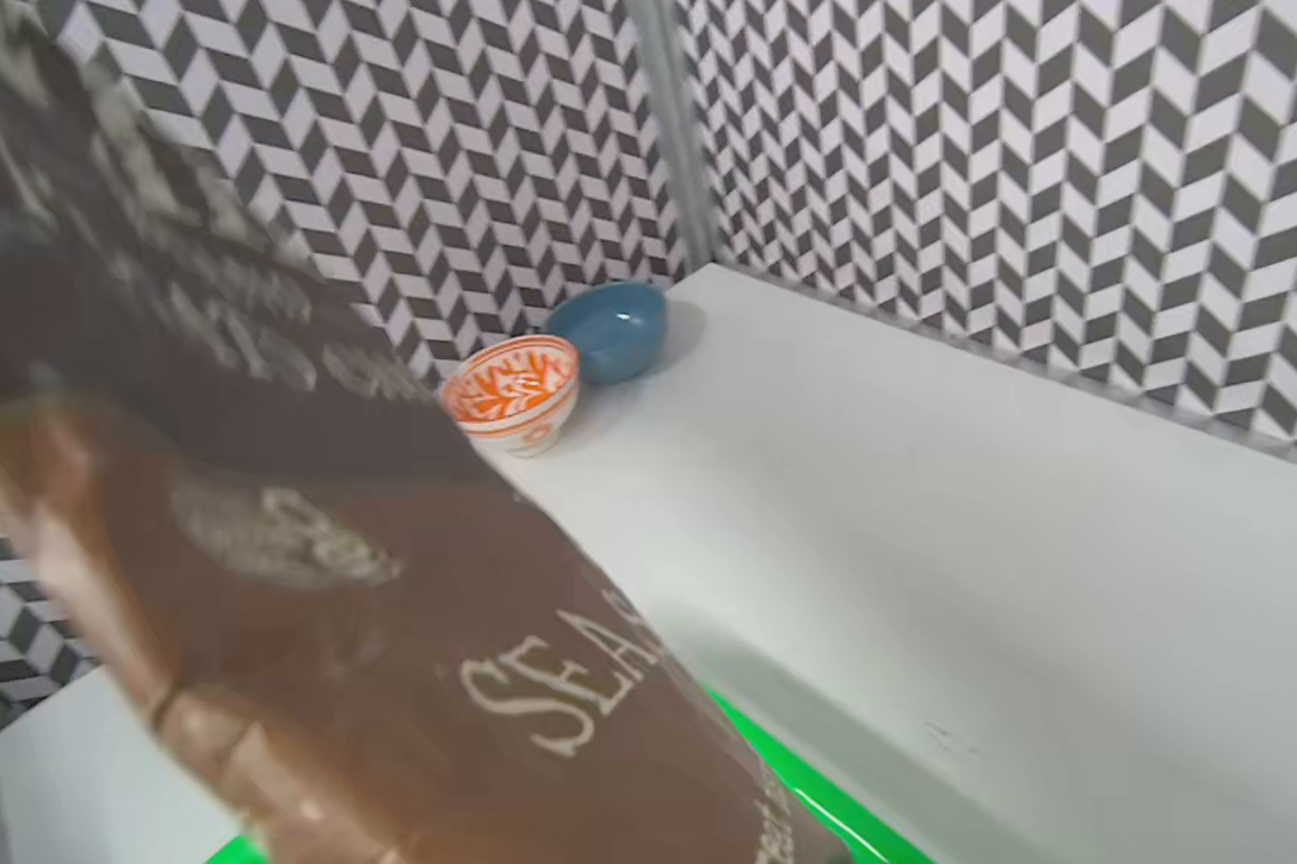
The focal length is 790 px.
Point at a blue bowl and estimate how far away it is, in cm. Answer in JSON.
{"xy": [611, 320], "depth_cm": 71.8}
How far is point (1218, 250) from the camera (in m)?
0.47
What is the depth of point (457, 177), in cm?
68.1
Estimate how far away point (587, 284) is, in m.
0.81
